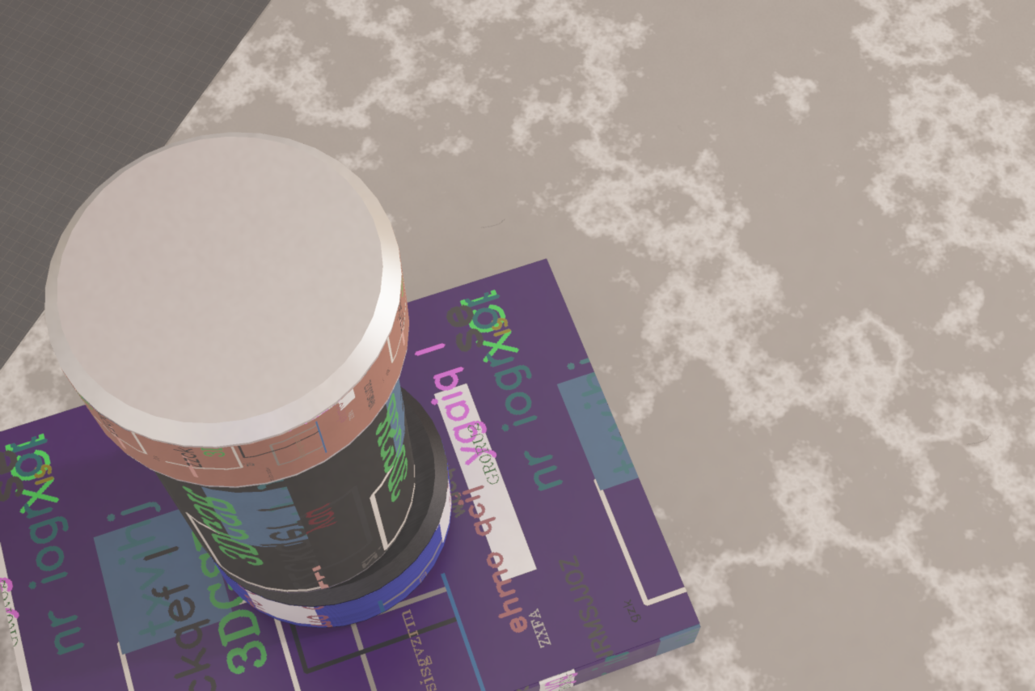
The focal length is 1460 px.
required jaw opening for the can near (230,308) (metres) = 0.084
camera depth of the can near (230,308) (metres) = 0.342
